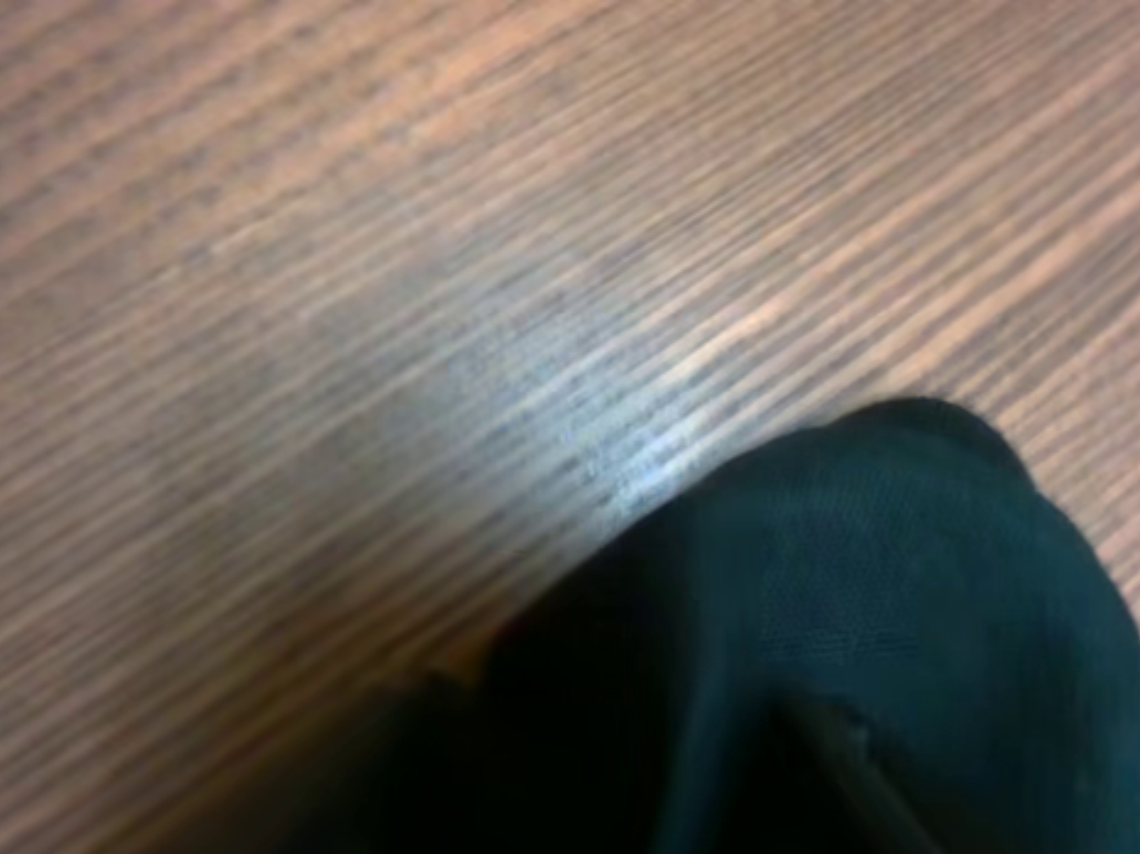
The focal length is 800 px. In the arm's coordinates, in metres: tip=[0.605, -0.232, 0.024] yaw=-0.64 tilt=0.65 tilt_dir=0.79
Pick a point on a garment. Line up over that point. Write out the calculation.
Garment: pixel (754, 754)
Spot straight below the gripper: (590, 712)
Gap right in the image ~ 0.014 m
Gap up in the image ~ -0.001 m
Image right, in the arm's axes = (cos(yaw), sin(yaw)) = (cos(-0.64), sin(-0.64)) = (0.802, -0.597)
Image up, in the arm's axes = (-sin(yaw), cos(yaw)) = (0.597, 0.802)
Move = gap right * image right + gap up * image up = 0.014 * (0.802, -0.597) + (-0.001) * (0.597, 0.802) = (0.011, -0.009) m
Target = tip + move = (0.605, -0.232) + (0.011, -0.009) = (0.616, -0.241) m
Length of the move = sqrt(0.011**2 + (-0.009)**2) = 0.014 m
Lined up to begin with (within 0.02 m)? 0.014 < 0.02, so yes
